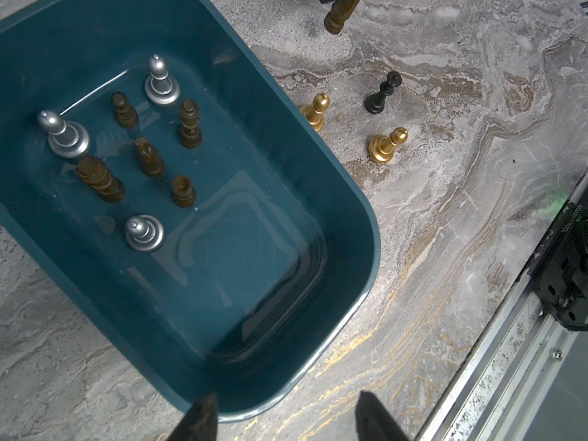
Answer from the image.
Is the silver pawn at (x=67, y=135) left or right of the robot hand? left
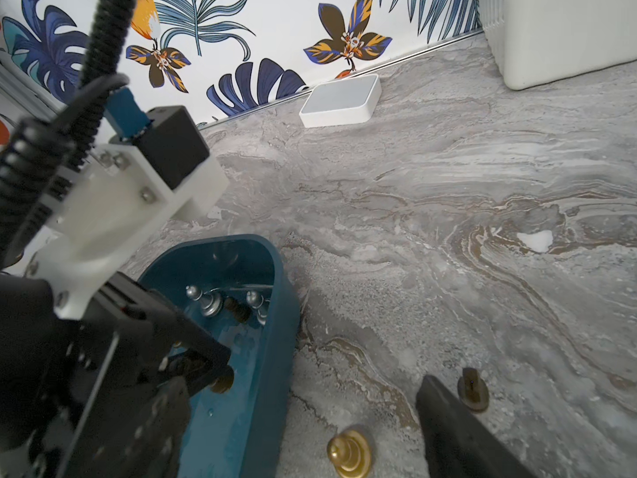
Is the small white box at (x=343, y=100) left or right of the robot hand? right
